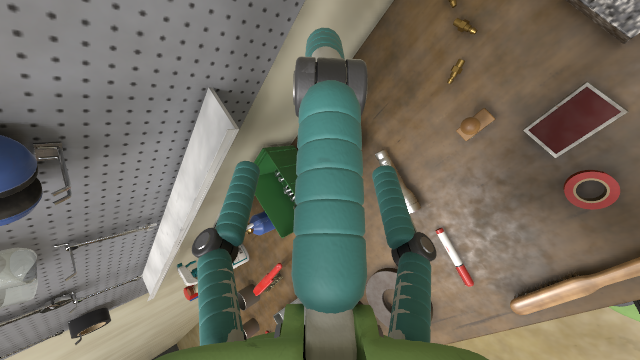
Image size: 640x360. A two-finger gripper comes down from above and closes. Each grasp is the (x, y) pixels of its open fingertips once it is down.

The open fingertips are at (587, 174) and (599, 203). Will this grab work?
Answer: No

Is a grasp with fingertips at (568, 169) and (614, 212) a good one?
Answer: Yes

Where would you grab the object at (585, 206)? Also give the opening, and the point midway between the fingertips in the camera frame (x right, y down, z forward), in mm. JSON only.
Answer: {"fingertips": [[558, 198], [626, 175]], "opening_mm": 86, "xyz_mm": [444, 13, 423]}

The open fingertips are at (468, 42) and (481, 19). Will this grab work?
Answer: Yes

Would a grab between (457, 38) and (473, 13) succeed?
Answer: Yes

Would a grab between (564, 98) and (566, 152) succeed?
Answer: No

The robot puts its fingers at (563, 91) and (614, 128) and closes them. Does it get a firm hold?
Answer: Yes

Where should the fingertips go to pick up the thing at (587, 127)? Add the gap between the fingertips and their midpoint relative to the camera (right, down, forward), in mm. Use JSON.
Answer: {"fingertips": [[547, 103], [594, 141]], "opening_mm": 90, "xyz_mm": [412, -96, 423]}

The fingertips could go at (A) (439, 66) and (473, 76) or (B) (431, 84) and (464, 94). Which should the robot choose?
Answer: A

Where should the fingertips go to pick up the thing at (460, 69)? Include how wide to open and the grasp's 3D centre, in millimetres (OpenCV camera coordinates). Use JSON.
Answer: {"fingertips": [[445, 68], [466, 75]], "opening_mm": 44, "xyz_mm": [269, -214, 510]}

